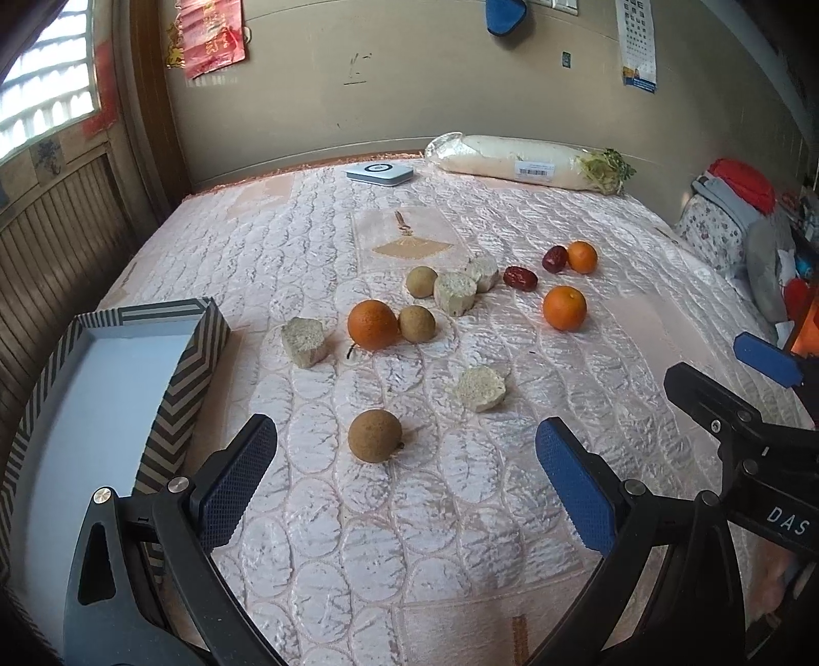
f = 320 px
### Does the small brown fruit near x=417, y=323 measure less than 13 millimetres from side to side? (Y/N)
N

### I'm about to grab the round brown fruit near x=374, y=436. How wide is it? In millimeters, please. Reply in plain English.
The round brown fruit near x=374, y=436 measures 27 millimetres across.

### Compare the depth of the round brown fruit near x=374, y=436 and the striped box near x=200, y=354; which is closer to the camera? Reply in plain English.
Comparing the round brown fruit near x=374, y=436 with the striped box near x=200, y=354, the nearer to the camera is the round brown fruit.

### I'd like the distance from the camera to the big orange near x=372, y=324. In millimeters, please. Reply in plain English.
The scene depth at the big orange near x=372, y=324 is 191 millimetres.

